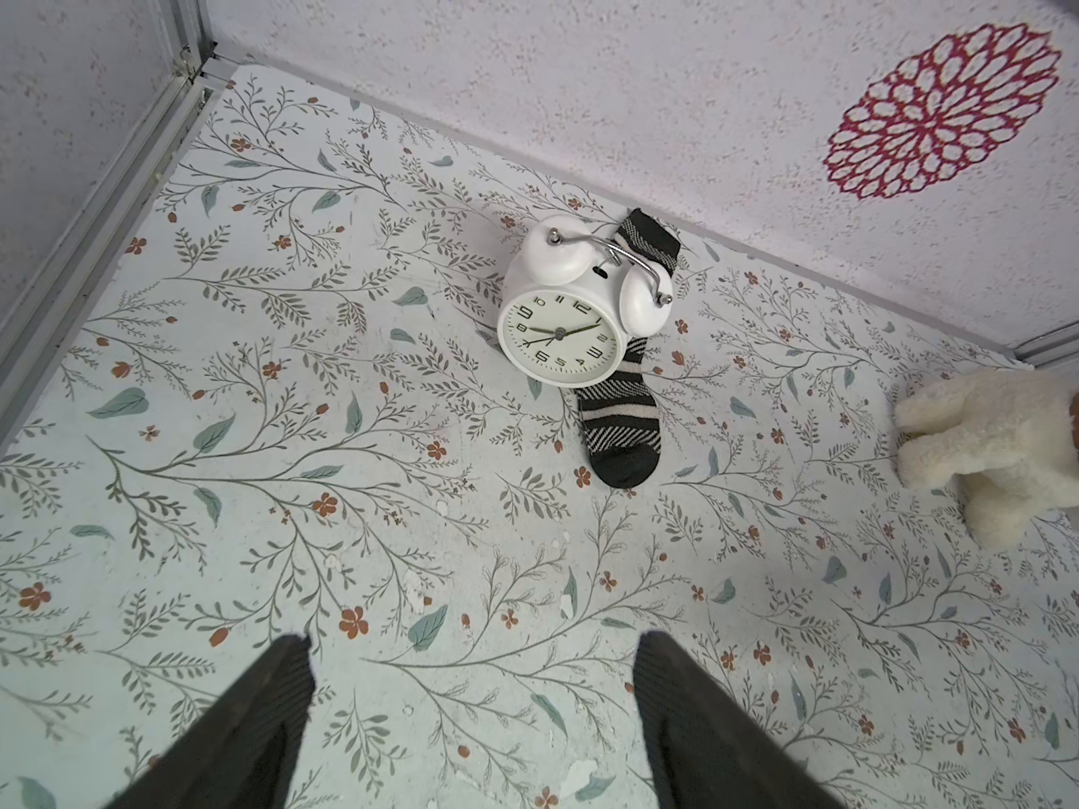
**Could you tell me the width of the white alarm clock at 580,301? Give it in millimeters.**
Roughly 101 millimeters.

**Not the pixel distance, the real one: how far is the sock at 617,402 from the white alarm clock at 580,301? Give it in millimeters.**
Roughly 128 millimeters.

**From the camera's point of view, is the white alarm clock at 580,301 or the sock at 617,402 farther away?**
The sock.

